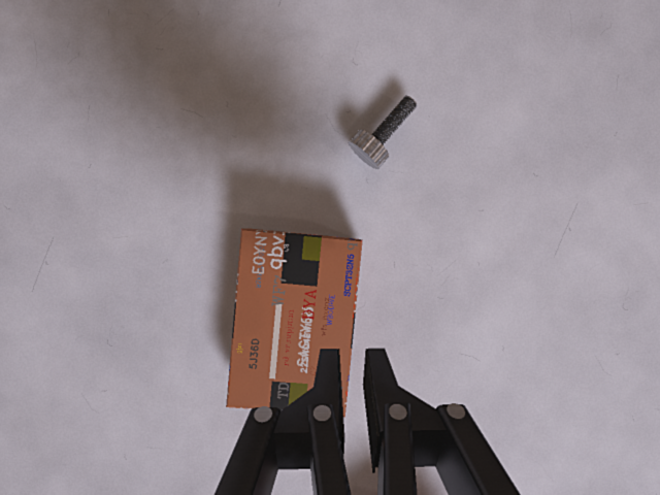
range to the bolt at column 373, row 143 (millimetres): 184
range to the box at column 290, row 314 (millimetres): 178
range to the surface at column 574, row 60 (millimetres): 203
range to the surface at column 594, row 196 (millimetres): 206
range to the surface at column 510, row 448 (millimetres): 211
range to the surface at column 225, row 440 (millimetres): 207
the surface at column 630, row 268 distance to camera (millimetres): 208
